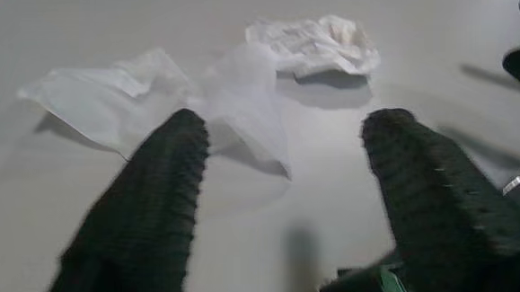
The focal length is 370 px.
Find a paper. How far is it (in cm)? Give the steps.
Position in the image: (306, 48)
Endpoints: (312, 20), (313, 73)
Span in pixels = √((313 - 312)² + (73 - 20)²) = 53 px
Real span ≈ 3.7 cm
Depth = focal length × real span / span in pixels = 370 × 3.7 / 53 = 25.8 cm
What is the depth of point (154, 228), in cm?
6.2
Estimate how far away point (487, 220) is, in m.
0.059
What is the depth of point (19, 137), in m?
0.215
